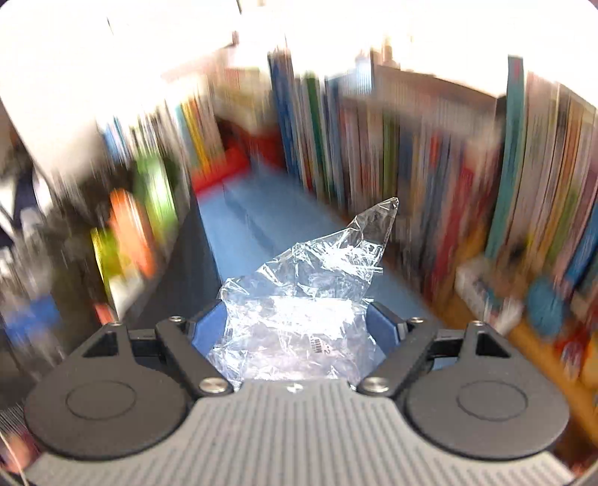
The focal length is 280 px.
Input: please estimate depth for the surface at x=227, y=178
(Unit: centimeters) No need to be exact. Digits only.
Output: 60
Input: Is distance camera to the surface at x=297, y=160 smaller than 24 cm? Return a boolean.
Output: false
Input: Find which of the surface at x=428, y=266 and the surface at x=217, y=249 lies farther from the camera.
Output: surface at x=217, y=249
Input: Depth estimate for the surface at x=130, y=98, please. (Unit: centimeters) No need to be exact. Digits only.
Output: 60
